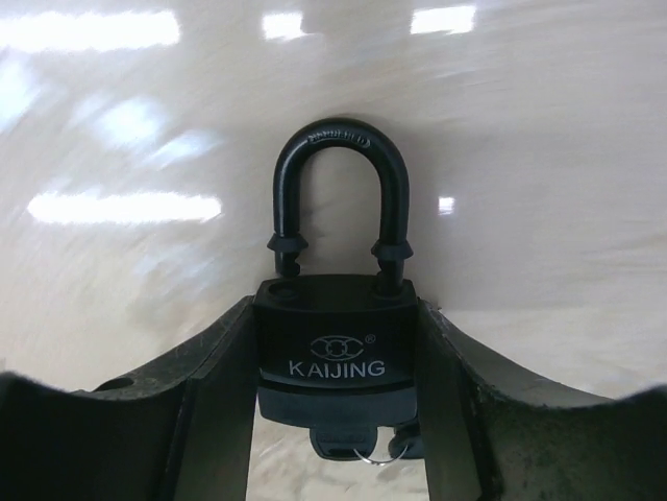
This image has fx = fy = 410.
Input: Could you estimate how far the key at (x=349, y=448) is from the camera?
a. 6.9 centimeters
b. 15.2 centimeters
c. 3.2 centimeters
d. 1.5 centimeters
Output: b.
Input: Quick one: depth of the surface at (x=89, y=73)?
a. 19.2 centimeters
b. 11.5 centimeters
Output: b.
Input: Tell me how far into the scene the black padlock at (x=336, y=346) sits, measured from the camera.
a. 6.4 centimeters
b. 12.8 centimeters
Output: b.
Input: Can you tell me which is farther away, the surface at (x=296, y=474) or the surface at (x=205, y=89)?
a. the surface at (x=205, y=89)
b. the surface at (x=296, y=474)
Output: b.
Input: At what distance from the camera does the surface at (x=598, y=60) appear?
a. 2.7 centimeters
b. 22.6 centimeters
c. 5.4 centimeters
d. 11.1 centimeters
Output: d.
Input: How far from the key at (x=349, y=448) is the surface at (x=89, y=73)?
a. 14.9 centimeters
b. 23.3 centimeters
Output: a.
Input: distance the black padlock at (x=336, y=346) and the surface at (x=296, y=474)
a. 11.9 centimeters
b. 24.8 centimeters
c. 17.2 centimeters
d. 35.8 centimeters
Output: a.
